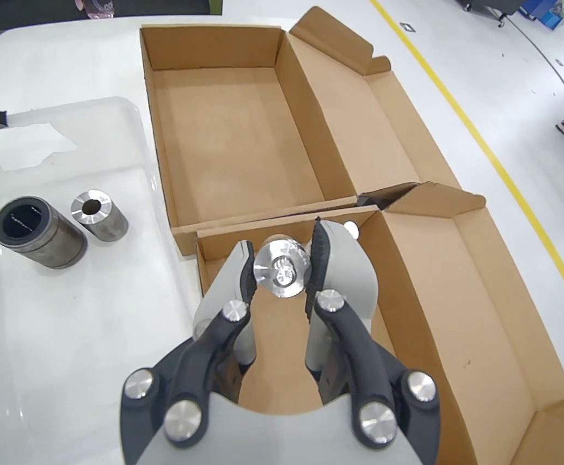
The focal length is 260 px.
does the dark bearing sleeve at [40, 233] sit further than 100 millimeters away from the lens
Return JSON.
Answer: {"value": true}
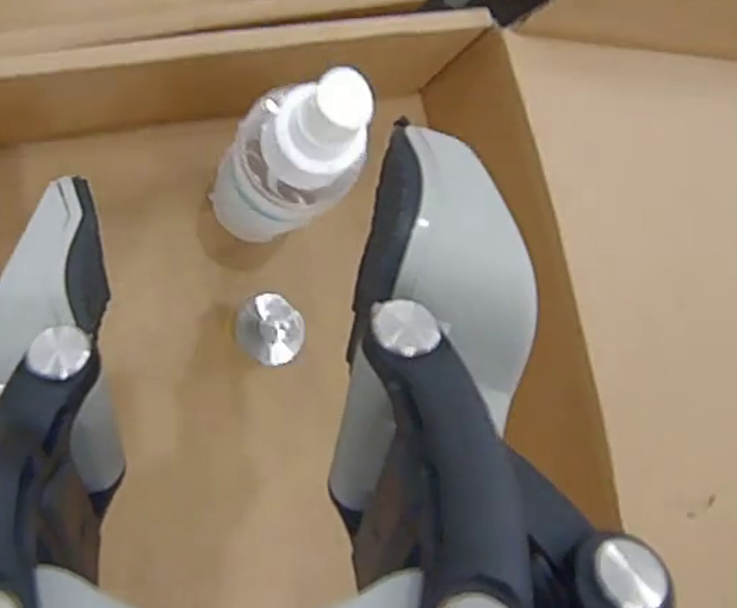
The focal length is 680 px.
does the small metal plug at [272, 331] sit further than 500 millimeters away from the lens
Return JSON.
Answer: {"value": false}
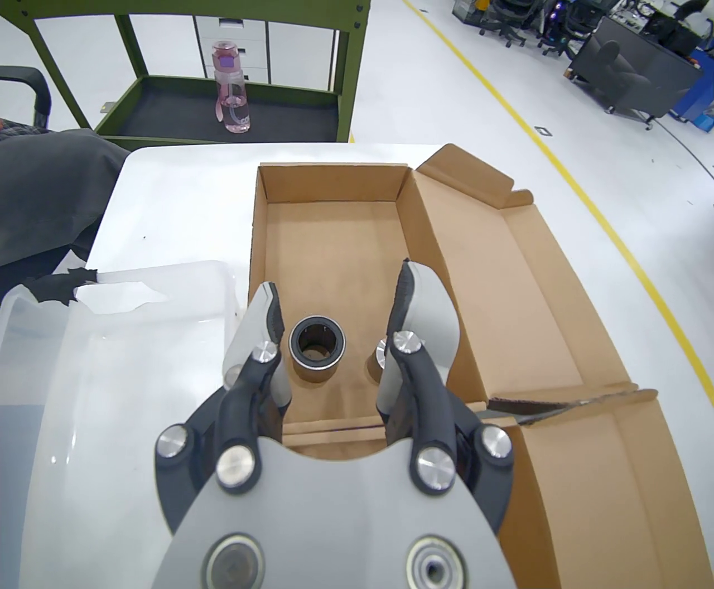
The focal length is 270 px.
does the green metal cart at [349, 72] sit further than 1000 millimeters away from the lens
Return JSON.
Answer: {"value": false}
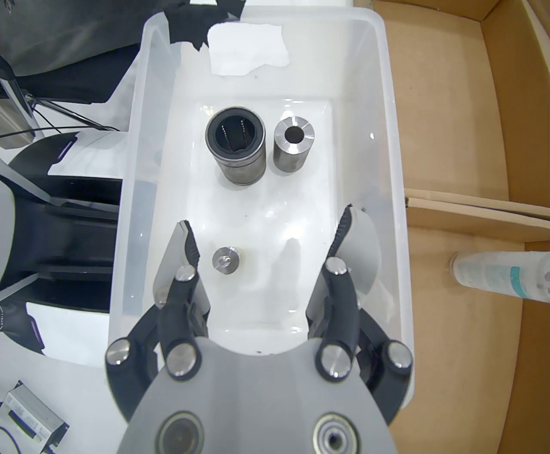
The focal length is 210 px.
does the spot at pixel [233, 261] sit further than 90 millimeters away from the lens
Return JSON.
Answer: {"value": true}
